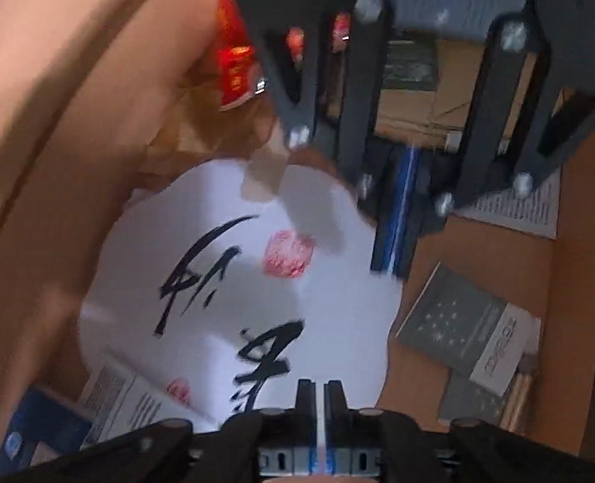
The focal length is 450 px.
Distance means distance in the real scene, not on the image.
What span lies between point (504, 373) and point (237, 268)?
16.6 centimetres

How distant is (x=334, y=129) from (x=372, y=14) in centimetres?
4.2

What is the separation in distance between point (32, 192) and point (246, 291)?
144 mm

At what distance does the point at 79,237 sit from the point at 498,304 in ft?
0.876

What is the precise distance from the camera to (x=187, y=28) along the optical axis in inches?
12.78

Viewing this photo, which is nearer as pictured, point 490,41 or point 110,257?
point 490,41

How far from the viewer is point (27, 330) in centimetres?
24.2

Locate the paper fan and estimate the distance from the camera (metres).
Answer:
[240, 298], 0.260 metres

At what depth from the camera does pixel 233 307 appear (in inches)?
10.19

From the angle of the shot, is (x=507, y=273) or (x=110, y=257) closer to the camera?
(x=507, y=273)

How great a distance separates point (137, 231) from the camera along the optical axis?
0.290 m

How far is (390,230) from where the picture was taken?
0.524ft

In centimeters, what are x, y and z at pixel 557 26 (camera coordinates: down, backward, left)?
(-6.0, -9.5, -6.9)

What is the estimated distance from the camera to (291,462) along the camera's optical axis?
9.9 centimetres

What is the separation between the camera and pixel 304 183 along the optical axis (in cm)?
28.4

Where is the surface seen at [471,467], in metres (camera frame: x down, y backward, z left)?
(0.045, -0.076, -0.035)

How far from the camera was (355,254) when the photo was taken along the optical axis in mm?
259

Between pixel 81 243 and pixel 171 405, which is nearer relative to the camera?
pixel 171 405
